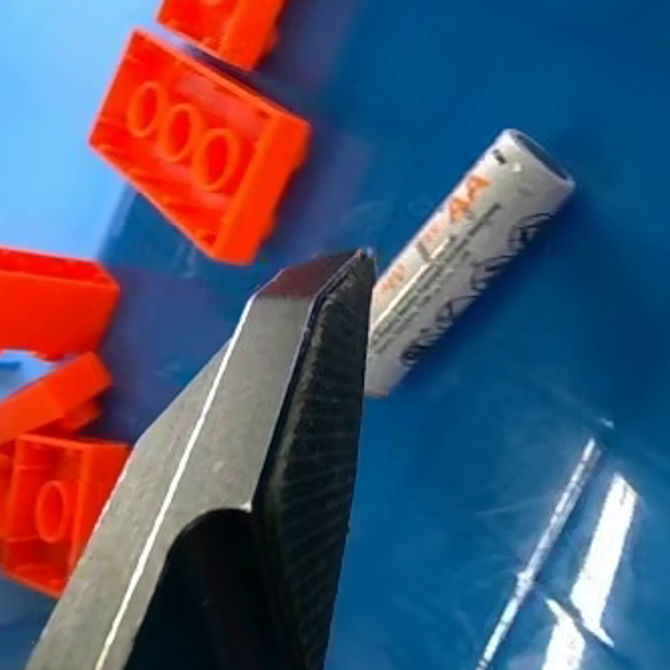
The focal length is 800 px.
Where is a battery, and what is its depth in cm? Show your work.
Position in the image: (467, 260)
Edges: (414, 235), (479, 295)
Apparent span = sqrt((479 - 414)^2 + (295 - 235)^2) = 88 px
Actual span ≈ 1.5 cm
Depth = focal length * actual span / apparent span = 800 * 1.5 / 88 = 13.6 cm
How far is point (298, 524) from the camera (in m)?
0.065
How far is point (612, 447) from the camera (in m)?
0.120
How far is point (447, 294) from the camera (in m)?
0.135
